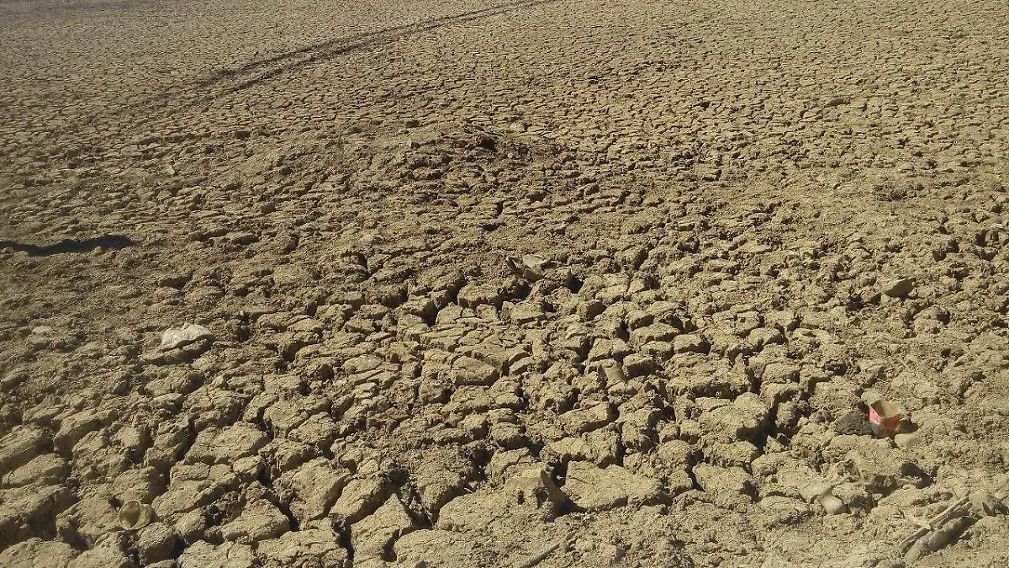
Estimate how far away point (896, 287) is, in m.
2.98
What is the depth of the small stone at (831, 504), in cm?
204.5
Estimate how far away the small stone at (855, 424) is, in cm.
236.5
